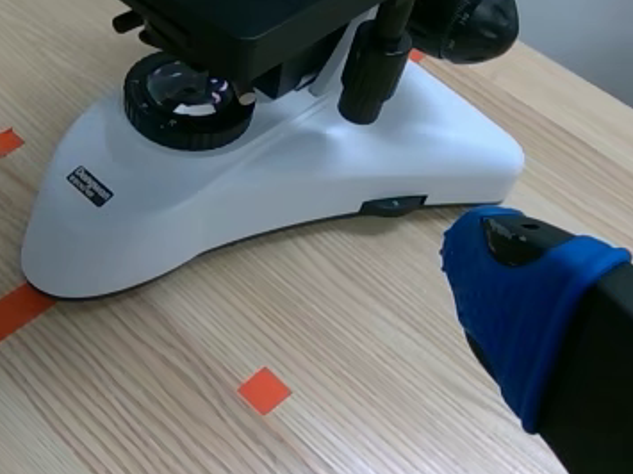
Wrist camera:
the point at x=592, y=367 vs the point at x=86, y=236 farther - The point at x=86, y=236.
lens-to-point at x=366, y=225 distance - 16.5 inches.
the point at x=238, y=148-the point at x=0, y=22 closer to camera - The point at x=238, y=148.
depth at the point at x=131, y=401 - 12.6 inches.
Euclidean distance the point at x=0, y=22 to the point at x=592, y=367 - 18.7 inches.
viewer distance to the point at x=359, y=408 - 13.7 inches.
